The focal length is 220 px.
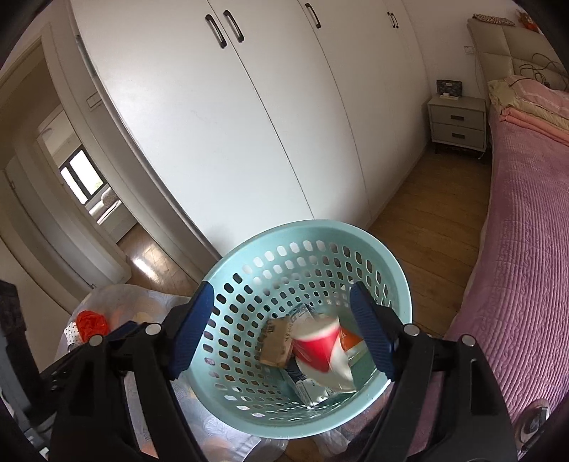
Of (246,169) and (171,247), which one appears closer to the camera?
(246,169)

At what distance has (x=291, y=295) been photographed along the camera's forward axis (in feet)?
1.238

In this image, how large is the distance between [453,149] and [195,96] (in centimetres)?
182.4

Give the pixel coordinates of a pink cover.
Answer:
(526,231)

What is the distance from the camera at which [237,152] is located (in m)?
0.553

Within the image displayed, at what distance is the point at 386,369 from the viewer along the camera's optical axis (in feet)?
0.211

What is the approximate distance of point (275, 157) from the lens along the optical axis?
2.096 ft

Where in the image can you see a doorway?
[82, 184]

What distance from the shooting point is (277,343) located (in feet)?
1.070

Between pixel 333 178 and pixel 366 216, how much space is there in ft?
1.248

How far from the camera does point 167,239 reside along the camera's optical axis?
3.491 ft

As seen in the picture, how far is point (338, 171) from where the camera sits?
856mm

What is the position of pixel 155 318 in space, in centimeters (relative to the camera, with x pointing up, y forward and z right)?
(-13.9, 28.5, -20.3)

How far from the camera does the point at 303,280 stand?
365 millimetres

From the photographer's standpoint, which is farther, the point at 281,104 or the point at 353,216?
the point at 353,216

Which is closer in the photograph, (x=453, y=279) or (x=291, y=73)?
(x=291, y=73)

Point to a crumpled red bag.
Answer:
(91, 323)

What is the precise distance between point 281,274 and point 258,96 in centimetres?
49.5

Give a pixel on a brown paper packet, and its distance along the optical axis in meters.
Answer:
(276, 341), 0.329 meters

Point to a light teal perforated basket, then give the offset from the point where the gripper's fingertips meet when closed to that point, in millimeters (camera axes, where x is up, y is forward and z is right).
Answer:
(249,259), offset (-6, 192, -52)

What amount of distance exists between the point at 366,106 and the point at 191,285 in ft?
5.385

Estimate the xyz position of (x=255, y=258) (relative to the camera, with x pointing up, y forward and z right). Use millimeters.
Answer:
(-41, 324, -42)
